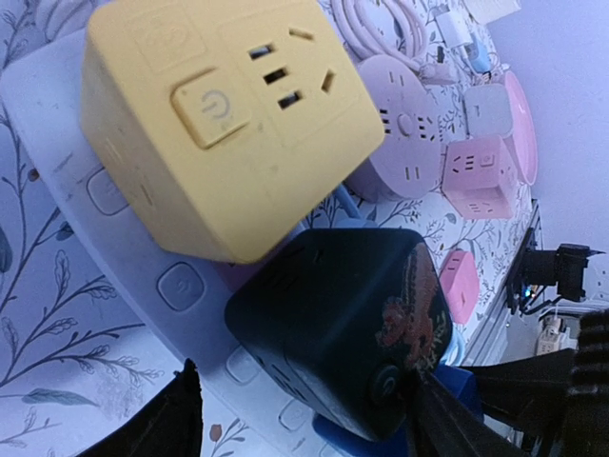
Aiming the end effector at the yellow cube adapter requires, in the camera image, a move up.
Relative to the jaws, the side-to-side position of the yellow cube adapter is 0.014 meters to the left.
